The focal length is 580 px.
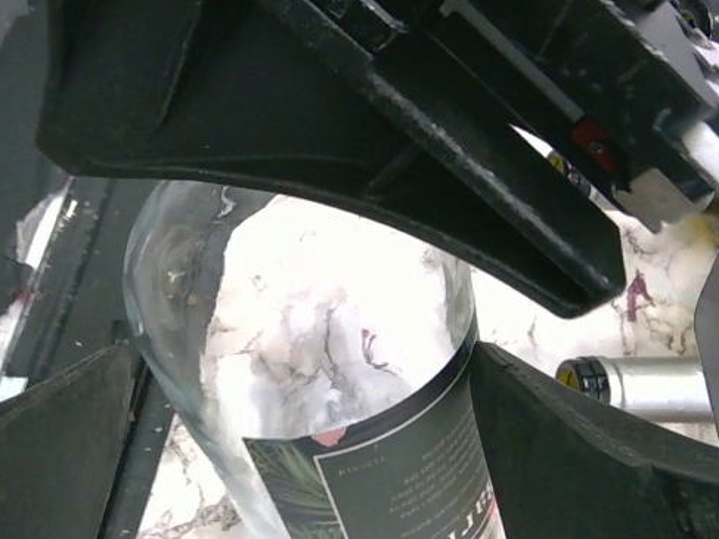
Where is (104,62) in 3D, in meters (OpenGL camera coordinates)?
(-0.048, 0.039, -0.106)

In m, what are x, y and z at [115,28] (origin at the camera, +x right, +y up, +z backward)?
(-0.043, 0.043, -0.100)

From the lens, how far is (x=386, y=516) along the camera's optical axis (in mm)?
150

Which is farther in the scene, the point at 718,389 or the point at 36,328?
the point at 36,328

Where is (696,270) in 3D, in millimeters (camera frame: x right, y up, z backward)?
(177, -1, -314)

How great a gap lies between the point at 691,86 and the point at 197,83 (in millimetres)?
76

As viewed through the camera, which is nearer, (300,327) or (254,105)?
(254,105)

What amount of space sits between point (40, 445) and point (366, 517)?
8.5 cm

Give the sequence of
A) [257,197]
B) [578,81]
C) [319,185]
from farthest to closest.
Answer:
1. [257,197]
2. [319,185]
3. [578,81]

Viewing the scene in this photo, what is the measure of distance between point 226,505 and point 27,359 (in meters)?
0.115

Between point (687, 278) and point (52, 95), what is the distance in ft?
1.013

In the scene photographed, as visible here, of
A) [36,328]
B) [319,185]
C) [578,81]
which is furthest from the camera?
[36,328]

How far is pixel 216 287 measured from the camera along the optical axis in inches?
4.93

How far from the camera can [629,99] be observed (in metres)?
0.074

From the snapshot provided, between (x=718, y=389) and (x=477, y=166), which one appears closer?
(x=477, y=166)

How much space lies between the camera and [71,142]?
0.122 metres

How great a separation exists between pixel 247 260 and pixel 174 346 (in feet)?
0.090

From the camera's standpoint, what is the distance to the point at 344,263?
0.422 ft

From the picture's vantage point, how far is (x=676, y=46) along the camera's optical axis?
85mm

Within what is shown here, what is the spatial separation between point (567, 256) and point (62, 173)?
27.2 centimetres

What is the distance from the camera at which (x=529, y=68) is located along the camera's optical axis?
8.8cm

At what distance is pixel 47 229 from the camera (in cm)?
27.5

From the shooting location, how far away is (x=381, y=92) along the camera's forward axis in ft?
0.255
